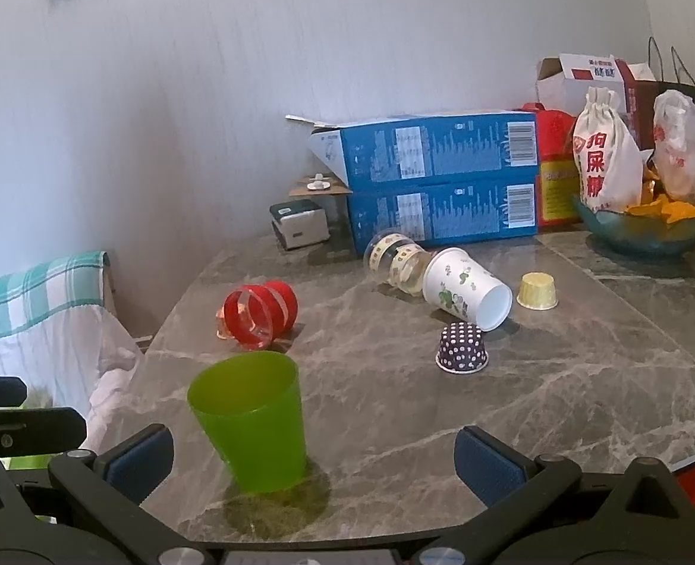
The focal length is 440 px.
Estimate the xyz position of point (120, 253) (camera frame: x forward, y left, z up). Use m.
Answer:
(0.911, 0.510, 0.074)

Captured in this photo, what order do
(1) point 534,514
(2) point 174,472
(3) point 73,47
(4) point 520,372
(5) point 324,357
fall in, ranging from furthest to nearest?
(3) point 73,47 → (5) point 324,357 → (4) point 520,372 → (2) point 174,472 → (1) point 534,514

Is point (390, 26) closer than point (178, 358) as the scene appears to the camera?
No

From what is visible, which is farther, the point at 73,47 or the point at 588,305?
the point at 73,47

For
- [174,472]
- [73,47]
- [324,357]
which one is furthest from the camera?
[73,47]

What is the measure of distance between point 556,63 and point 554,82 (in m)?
0.055

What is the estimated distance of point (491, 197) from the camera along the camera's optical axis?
660mm

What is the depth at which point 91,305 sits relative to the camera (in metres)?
0.828

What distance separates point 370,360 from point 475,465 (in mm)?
308

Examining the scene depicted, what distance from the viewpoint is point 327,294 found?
58.1 centimetres

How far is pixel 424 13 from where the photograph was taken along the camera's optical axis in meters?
0.778

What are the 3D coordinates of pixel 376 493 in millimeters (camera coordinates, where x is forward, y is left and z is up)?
(265, -20, -136)

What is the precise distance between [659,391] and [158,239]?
3.052 ft

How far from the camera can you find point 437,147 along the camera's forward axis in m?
0.629

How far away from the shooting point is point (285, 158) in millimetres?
872

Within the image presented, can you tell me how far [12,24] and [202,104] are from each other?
559mm

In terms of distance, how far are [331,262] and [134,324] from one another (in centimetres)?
57.2

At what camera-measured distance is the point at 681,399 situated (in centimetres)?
27.9

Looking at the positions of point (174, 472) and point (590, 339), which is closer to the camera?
point (174, 472)

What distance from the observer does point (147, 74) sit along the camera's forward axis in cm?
78.0

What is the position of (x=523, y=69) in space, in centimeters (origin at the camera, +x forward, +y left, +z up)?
(82.5, -38.2, 46.3)

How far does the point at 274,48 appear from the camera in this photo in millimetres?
789

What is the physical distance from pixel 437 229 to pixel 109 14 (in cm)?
80.4
